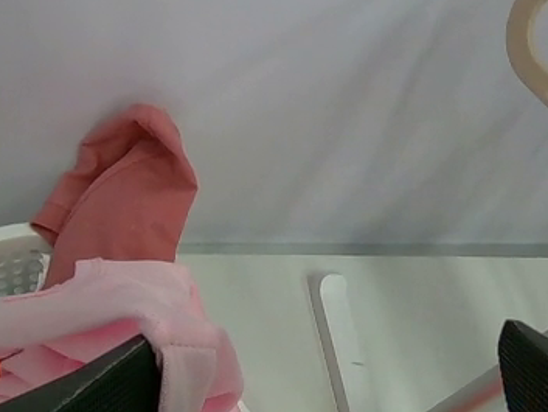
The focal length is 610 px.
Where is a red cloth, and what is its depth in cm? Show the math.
Location: (121, 206)
Endpoints: (44, 205), (195, 174)
Size in pixels = sqrt((195 - 44)^2 + (205 - 174)^2) = 154 px
Physical size: about 11.3 cm
Distance from the camera = focal length * physical size / size in pixels = 610 * 11.3 / 154 = 44.8 cm
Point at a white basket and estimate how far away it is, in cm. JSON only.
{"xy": [3, 260], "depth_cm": 43.2}
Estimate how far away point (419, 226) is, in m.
0.687
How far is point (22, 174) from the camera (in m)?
0.460
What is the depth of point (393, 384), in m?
0.585
